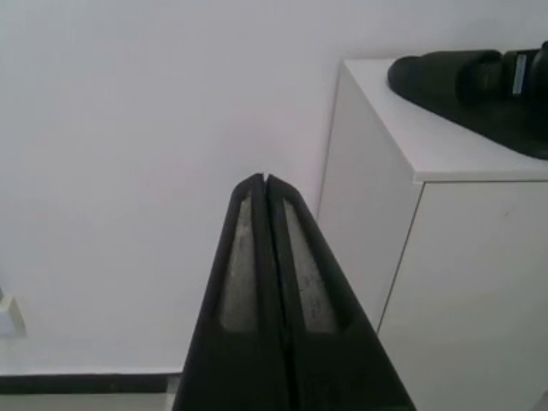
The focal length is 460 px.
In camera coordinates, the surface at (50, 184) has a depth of 60.7 centimetres.
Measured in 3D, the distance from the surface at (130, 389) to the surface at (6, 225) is 43.6 centimetres.
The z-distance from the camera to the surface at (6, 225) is 63.9 centimetres.
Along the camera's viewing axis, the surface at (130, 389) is 89.6 centimetres out.
